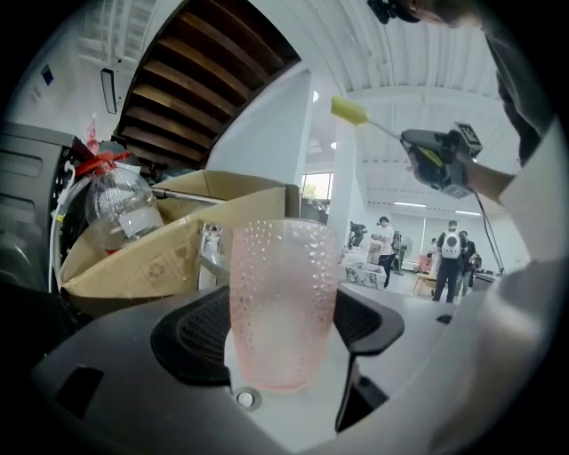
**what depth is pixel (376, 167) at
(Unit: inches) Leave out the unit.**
107.1

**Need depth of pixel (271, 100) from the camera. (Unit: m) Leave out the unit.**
1.196

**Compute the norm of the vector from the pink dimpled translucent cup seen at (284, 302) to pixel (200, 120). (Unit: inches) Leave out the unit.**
76.3

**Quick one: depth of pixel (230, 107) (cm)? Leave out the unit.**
122.2

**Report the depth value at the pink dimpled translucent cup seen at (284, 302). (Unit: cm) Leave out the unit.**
6.4

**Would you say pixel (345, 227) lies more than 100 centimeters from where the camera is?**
Yep.

